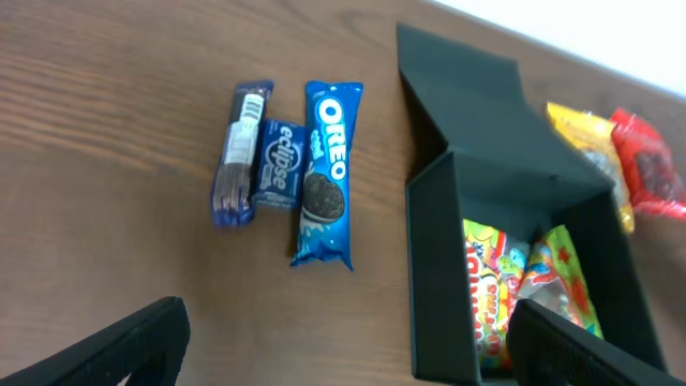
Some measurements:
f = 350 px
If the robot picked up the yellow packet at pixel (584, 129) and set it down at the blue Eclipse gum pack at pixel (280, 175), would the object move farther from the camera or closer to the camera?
closer

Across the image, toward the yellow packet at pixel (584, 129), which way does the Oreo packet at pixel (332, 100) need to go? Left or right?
right

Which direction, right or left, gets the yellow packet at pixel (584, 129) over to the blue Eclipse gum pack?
left

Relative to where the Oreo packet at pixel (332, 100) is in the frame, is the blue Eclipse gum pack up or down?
down

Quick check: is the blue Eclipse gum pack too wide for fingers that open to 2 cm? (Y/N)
Y

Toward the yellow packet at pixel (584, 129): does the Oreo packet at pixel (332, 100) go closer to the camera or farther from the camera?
farther

